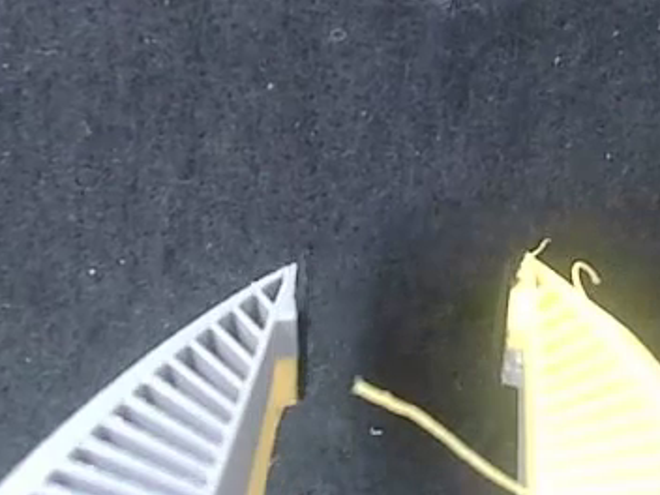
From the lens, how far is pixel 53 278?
156 millimetres

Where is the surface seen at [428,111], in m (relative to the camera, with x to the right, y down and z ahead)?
(0.016, -0.023, 0.140)

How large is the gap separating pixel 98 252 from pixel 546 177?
0.257ft

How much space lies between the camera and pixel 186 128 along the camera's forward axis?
150 millimetres

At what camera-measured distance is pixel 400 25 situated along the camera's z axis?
0.14m

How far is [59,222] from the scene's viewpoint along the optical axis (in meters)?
0.16

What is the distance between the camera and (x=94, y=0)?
0.15 m

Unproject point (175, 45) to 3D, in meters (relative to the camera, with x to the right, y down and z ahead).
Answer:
(-0.027, -0.036, 0.151)

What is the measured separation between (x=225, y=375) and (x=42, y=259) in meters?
0.07

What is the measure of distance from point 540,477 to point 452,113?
0.224 feet

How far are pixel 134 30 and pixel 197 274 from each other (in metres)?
0.04

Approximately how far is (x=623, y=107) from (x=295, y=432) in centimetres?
7.5

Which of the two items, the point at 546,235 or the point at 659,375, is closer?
the point at 659,375

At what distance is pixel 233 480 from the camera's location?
0.10 metres

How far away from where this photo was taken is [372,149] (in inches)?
5.60

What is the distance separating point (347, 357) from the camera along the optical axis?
14.3cm

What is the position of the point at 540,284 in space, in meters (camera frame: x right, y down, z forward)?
(0.029, 0.005, 0.118)

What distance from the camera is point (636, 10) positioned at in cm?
13.2

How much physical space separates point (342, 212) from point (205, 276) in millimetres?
26

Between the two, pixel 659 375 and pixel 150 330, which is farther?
pixel 150 330
